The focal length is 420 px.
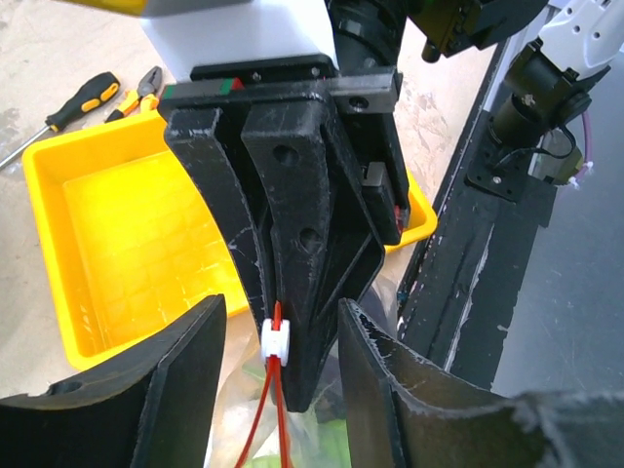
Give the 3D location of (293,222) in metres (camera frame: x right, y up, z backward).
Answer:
(-0.006, 0.004, -0.139)

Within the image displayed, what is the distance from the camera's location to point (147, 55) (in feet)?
1.874

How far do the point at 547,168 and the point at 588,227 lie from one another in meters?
0.088

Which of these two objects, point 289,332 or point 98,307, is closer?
point 289,332

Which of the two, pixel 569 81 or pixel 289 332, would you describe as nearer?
pixel 289 332

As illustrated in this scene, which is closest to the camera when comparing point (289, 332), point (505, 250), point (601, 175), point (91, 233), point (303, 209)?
point (303, 209)

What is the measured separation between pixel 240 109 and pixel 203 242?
0.355 meters

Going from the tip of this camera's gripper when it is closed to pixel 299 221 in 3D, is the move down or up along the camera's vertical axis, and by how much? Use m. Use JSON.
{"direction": "up", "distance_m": 0.029}

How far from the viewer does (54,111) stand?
0.518 metres

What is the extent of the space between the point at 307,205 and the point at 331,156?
0.055 feet

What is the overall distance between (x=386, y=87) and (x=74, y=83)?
557mm

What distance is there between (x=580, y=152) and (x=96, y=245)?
24.06 inches

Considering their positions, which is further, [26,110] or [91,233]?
[26,110]

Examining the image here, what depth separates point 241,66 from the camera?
13.0cm

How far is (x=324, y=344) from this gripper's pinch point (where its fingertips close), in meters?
0.039

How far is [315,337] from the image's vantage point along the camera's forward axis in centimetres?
16.5

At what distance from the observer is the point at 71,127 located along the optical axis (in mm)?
509

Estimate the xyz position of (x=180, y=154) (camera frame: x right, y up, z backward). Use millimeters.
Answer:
(-43, 26, -136)

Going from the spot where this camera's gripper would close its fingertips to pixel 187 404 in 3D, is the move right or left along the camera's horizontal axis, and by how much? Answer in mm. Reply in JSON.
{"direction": "left", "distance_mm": 18}

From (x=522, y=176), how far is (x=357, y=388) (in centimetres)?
51.9

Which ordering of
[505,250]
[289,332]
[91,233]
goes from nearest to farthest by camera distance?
[289,332]
[91,233]
[505,250]

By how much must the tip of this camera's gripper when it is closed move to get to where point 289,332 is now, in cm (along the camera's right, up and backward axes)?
(0.2, -1.2, -0.9)

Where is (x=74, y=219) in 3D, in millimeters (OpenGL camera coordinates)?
(-264, 16, -459)

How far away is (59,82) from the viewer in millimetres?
537

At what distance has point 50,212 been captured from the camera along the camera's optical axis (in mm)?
407

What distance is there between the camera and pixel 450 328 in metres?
0.453

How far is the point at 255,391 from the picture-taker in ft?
1.172
